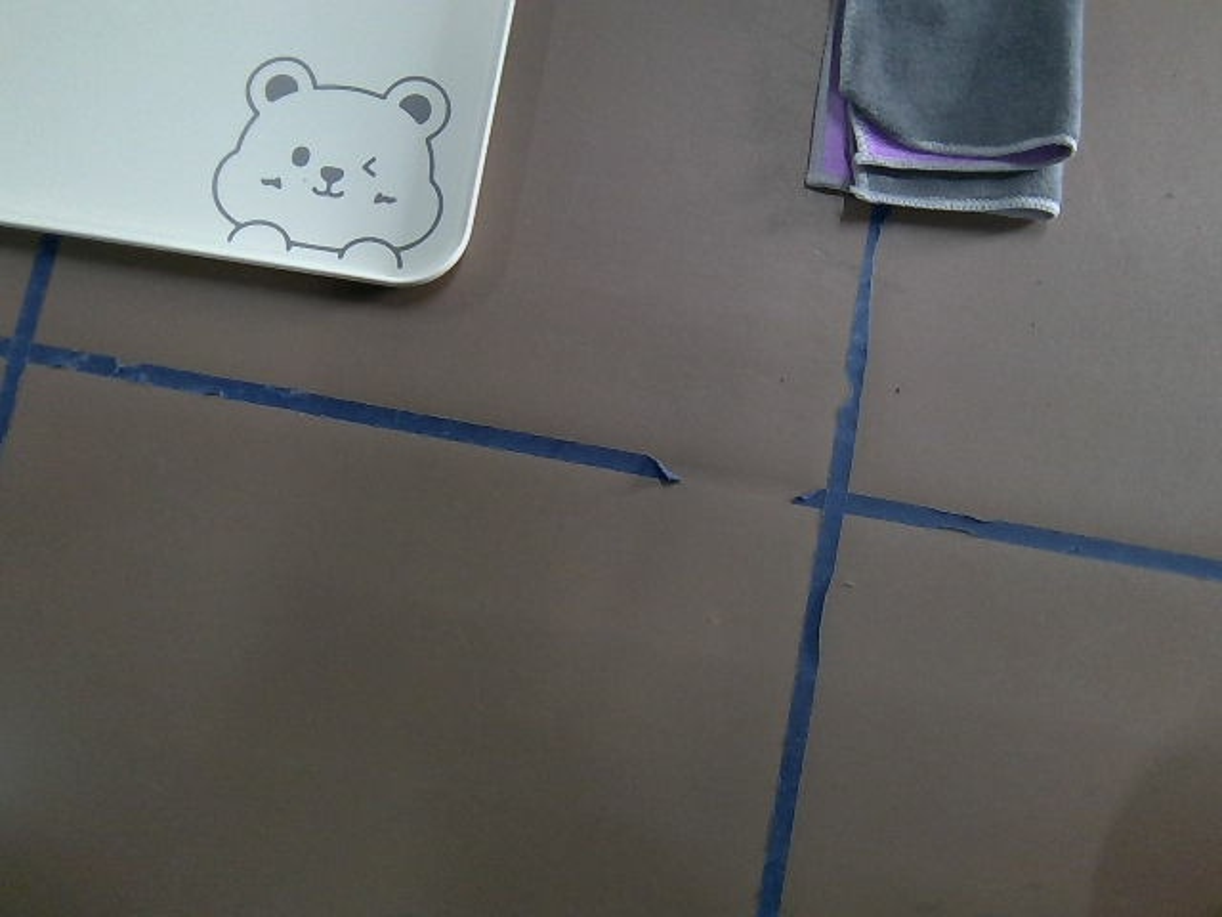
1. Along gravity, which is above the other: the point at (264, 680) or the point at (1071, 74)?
point at (1071, 74)
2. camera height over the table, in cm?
41.3
